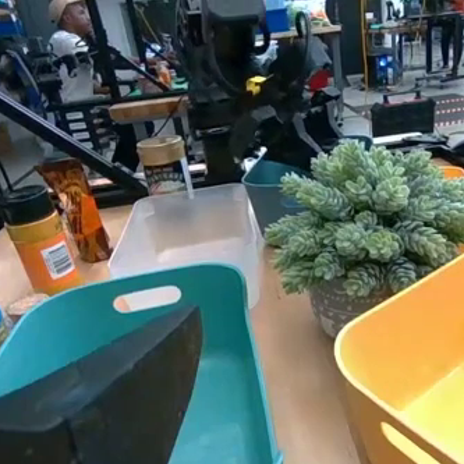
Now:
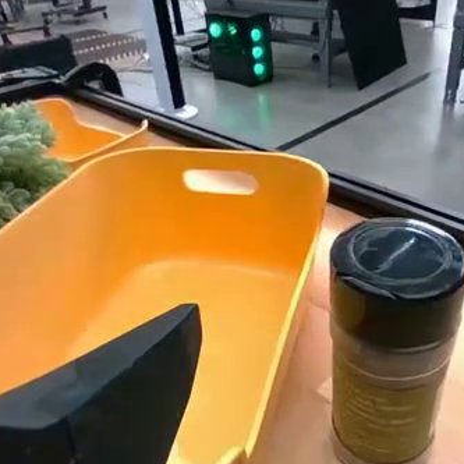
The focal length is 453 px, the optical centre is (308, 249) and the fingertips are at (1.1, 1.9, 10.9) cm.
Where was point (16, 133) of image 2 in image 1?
[461, 201]
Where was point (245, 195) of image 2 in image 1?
out of view
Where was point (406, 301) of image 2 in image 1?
out of view
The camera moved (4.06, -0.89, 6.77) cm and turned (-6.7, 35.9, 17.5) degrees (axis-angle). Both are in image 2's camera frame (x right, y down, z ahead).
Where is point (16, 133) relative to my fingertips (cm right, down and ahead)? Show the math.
Match in image 1: (461, 201)
Lens distortion: small
With the camera's turn undone = (461, 201) rotated by (6.7, -35.9, -17.5) degrees = (140, 145)
Disparity in x = 140 − 16 = 124 px
Pixels from centre = 140 − 308 = -168 px
Depth = (focal length × move right − pixels from centre × move ahead) / disparity = (453 × 4.06 − (-168) × 6.77) / 124 = (1839.18 − (-1137.36)) / 124 = 2976.54 / 124 = 24.0 cm
Right of the camera ≈ -15.7 cm
Down from the camera ≈ -6.2 cm
Offset = (right, down, depth) − fingertips = (-15.7, -6.2, 24.0) − (1.1, 1.9, 10.9) = (-16.8, -8.1, 13.1) cm
Between the fingers? no
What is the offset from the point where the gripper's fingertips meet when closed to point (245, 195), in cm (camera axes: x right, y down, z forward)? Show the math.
Match in image 1: out of view, so can't triangulate
Depth ≈ 27.9 cm
Right of the camera = (x − centre x) × depth / focal length = (245 − 308) × 27.9 / 453 = -3.9 cm
Down from the camera = (y − centre y) × depth / focal length = (195 − 249) × 27.9 / 453 = -3.3 cm
Offset = (right, down, depth) − fingertips = (-3.9, -3.3, 27.9) − (1.1, 1.9, 10.9) = (-5.0, -5.2, 17.0) cm
Between the fingers? no
